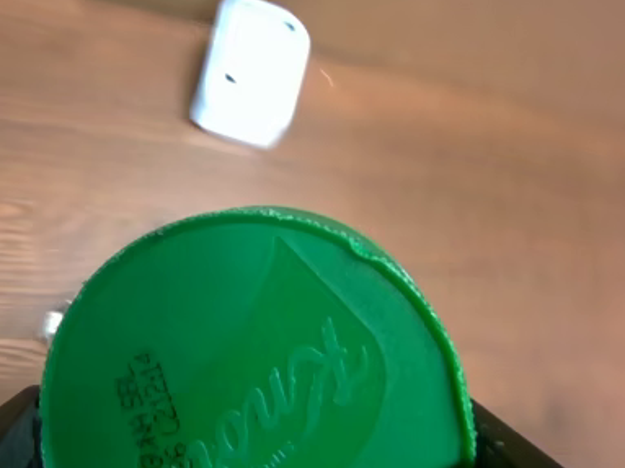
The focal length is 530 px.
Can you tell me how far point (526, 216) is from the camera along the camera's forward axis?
75.0 centimetres

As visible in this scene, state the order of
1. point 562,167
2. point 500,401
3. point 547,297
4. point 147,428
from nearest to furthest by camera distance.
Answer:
point 147,428
point 500,401
point 547,297
point 562,167

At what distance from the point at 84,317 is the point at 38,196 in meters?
0.456

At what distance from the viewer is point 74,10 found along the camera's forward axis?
546 mm

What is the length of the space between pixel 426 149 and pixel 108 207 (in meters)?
0.410

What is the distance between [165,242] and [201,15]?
0.598 meters

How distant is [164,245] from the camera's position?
0.262ft

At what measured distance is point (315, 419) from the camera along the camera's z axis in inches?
3.08

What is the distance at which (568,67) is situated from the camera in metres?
0.753

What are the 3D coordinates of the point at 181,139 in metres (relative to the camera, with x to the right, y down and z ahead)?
(-0.141, -0.102, 0.557)

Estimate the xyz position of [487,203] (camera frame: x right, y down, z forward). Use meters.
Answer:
(0.224, -0.040, 0.724)

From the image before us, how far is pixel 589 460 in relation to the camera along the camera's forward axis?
2.195 ft

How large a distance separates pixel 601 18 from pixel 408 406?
28.26 inches

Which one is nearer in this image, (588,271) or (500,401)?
(500,401)

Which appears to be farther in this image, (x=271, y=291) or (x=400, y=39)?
(x=400, y=39)

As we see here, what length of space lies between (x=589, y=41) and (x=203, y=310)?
0.761 meters

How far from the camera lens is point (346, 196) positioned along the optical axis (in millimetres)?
629

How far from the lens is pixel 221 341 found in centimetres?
7.9

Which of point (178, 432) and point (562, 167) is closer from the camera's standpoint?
point (178, 432)

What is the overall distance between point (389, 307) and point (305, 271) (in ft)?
0.043

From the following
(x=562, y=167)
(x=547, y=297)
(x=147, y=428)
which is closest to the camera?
(x=147, y=428)

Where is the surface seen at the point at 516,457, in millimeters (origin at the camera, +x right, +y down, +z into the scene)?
(27, 29, 74)

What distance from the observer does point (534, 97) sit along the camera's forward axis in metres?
0.820
